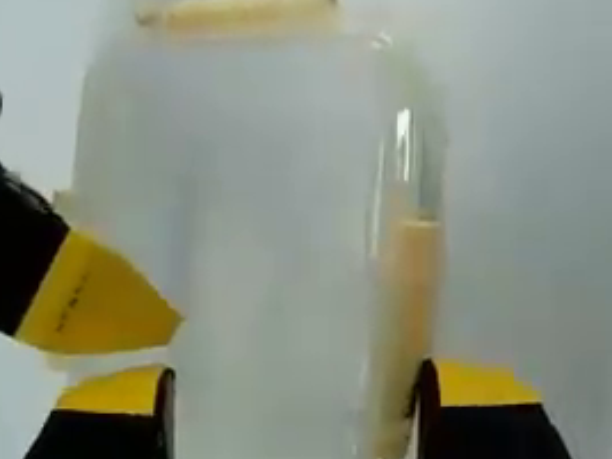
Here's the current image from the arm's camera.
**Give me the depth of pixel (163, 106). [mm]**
Looks like 219 mm.

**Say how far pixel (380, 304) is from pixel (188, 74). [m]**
About 0.134 m.

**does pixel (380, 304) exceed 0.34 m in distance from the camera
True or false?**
false

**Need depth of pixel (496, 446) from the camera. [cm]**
It's roughly 7.3 cm from the lens.

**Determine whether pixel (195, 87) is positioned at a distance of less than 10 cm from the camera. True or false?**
false

